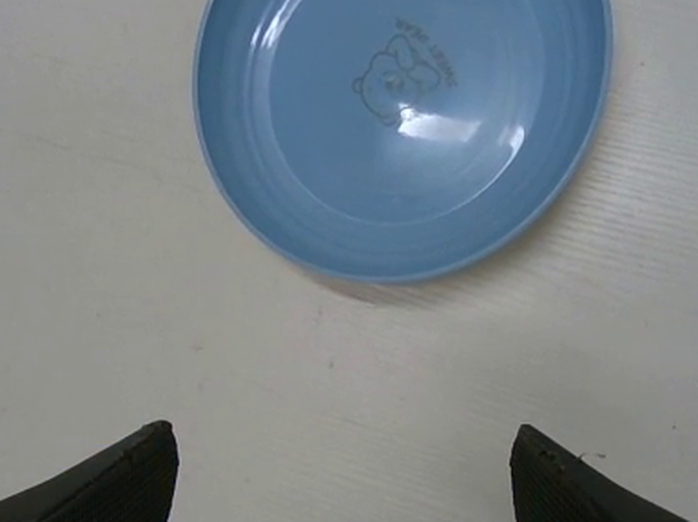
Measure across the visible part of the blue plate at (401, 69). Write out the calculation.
Actual span ≈ 19.6 cm
Edge pixels: (194, 98), (602, 98)
Span in the image = 602 - 194 = 408 px
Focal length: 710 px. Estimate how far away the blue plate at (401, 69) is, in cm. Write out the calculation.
Depth = focal length · actual span / span in the image = 710 · 19.6 / 408 = 34.1 cm
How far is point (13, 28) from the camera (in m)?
0.411
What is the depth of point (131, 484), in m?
0.121
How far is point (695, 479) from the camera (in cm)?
33.4
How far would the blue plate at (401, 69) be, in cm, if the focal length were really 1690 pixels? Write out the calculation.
Depth = focal length · actual span / span in the image = 1690 · 19.6 / 408 = 81.2 cm
